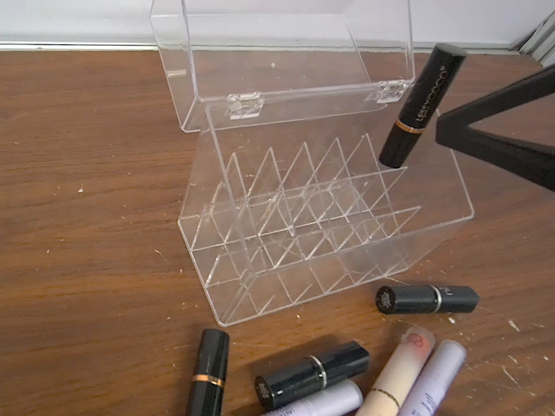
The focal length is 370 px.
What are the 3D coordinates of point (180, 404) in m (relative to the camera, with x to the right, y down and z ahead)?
(-0.058, 0.111, 0.210)

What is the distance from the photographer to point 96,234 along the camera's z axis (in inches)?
9.96

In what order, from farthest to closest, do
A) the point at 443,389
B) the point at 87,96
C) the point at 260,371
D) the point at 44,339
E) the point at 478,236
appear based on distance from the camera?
the point at 478,236, the point at 87,96, the point at 443,389, the point at 260,371, the point at 44,339

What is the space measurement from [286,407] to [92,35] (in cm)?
39.0

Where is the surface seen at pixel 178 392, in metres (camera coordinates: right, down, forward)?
(-0.060, 0.106, 0.213)

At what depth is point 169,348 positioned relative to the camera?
22.7 cm

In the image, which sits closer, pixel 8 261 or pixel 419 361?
pixel 8 261

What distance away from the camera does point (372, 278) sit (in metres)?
0.323

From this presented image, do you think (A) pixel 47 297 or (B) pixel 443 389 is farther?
(B) pixel 443 389

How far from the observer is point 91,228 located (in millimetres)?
254

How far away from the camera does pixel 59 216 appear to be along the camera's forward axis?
0.250m

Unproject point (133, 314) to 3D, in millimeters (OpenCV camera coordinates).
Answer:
(-96, 66, 230)

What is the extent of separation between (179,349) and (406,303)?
171 mm

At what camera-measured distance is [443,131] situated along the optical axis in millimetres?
282

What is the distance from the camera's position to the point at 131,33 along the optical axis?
16.23 inches

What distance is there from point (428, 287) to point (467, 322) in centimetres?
5.3

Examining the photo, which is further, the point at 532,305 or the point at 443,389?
the point at 532,305

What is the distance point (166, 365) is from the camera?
0.721 feet

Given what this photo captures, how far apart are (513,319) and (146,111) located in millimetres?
361

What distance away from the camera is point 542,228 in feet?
1.516

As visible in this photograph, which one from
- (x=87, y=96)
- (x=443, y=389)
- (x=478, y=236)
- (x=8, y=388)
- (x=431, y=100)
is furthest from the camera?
(x=478, y=236)

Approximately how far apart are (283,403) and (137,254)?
0.135 m

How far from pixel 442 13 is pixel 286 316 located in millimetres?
527
